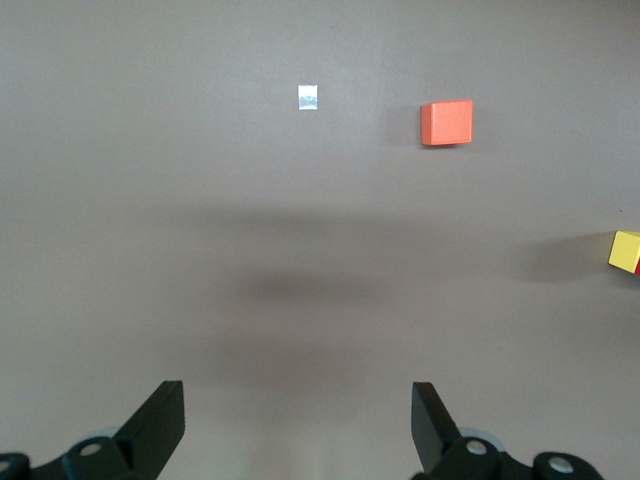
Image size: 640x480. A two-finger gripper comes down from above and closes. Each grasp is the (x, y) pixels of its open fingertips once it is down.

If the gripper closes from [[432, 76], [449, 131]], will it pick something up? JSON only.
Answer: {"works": false, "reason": "finger_hits_object"}

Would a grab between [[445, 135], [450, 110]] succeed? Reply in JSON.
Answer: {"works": false, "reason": "too_narrow"}

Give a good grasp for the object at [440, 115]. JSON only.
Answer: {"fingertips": [[443, 87], [443, 158]]}

